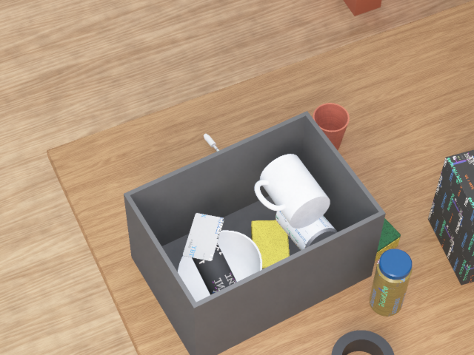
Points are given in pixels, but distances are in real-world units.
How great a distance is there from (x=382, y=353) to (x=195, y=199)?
0.445 meters

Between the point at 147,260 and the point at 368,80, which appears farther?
the point at 368,80

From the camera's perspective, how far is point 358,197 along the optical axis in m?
2.005

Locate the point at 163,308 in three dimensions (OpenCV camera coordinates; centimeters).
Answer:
(-13.7, 24.2, 206.9)

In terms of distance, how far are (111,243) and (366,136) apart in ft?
1.892

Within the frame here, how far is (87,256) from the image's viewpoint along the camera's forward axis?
299.7cm

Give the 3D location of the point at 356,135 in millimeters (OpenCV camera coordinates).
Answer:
(248, -87, 2317)

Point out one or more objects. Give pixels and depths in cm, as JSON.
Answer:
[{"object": "cup", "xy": [332, 121], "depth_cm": 228.4}, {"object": "jar", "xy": [390, 282], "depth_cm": 196.9}]

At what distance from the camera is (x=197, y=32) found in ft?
11.348

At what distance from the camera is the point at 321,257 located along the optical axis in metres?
1.943

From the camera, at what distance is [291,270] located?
192.1cm

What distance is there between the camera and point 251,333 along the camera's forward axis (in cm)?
203.9

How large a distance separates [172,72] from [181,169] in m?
1.407

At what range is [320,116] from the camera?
7.433 ft

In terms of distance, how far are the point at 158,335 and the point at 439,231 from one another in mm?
576

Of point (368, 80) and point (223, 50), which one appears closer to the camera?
point (368, 80)

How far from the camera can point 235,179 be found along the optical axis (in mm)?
2109
